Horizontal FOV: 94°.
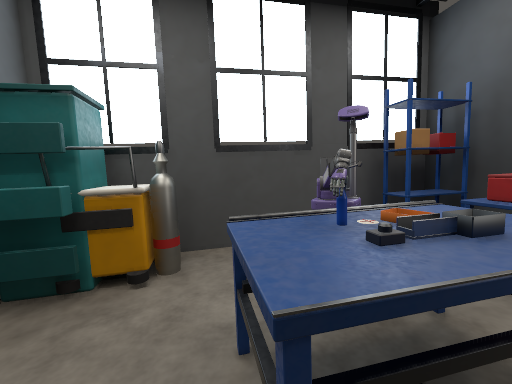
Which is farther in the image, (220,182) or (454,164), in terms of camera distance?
(454,164)

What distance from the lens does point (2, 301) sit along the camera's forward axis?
2.15 meters

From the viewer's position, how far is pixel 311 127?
3588mm

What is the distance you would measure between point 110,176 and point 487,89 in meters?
5.04

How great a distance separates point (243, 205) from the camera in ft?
11.39

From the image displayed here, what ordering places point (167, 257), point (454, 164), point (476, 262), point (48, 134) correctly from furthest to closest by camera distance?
point (454, 164) → point (167, 257) → point (48, 134) → point (476, 262)

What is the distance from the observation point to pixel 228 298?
2091 millimetres

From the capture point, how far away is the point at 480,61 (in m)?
3.23

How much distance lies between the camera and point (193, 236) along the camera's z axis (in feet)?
10.99

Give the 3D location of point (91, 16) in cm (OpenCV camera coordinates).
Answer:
(-196.3, -209.4, 286.5)

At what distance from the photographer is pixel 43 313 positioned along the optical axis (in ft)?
6.46

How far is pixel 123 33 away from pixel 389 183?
4378 mm

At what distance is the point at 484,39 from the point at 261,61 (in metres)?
2.95

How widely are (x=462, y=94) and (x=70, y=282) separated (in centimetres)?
534.4

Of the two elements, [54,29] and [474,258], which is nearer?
[474,258]

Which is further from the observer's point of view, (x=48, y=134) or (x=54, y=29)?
(x=54, y=29)

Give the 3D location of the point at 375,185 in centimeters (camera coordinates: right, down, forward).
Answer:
(195.8, -10.7, 393.5)

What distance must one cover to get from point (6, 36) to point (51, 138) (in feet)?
5.16

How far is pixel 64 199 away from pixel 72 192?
210 mm

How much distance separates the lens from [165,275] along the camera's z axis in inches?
102.42

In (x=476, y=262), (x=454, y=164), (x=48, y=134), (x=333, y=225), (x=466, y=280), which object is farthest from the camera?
(x=454, y=164)

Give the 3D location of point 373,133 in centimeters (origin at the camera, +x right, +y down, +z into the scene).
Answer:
(188.6, -93.9, 385.4)

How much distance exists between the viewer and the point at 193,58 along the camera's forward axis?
314.9 cm
